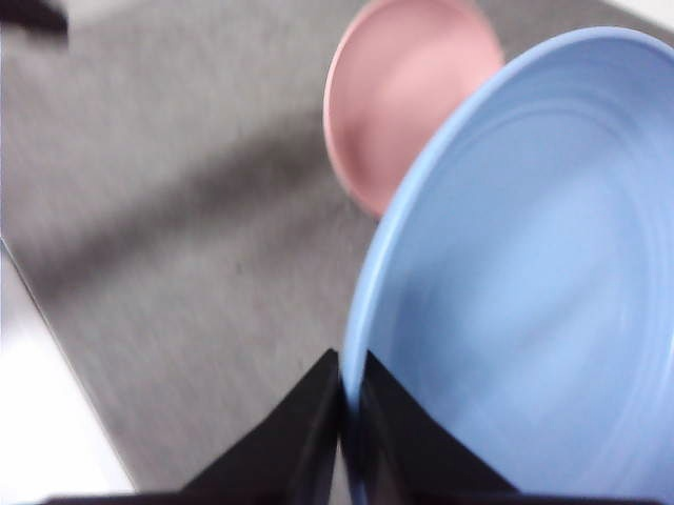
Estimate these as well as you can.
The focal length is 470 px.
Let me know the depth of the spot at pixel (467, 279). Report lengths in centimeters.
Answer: 14.7 centimeters.
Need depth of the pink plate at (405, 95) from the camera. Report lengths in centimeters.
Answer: 40.7 centimeters.
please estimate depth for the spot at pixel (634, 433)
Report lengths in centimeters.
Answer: 18.5 centimeters.
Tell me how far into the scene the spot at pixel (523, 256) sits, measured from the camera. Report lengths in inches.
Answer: 6.2 inches.
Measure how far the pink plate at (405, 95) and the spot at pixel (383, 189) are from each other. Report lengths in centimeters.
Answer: 8.4 centimeters.
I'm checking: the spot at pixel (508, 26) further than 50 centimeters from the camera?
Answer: Yes.
